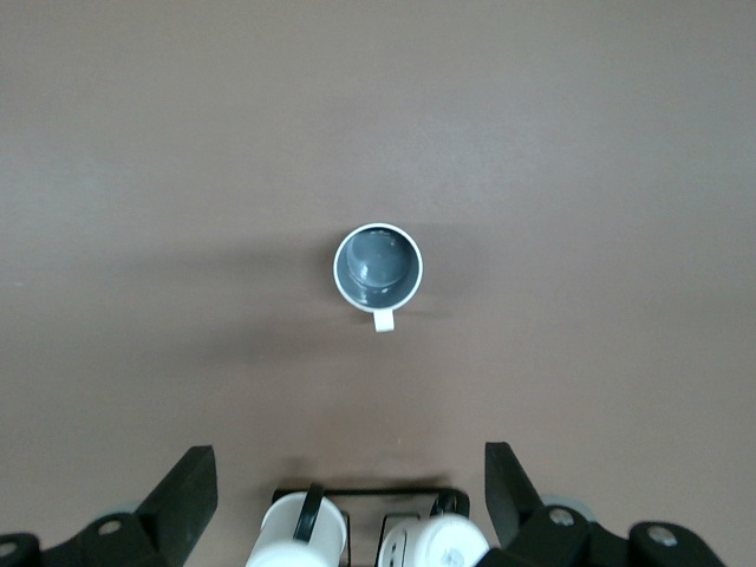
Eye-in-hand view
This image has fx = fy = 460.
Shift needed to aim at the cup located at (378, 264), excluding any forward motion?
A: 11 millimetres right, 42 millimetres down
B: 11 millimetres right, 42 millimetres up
B
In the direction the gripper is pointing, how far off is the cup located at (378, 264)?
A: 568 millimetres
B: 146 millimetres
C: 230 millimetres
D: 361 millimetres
D
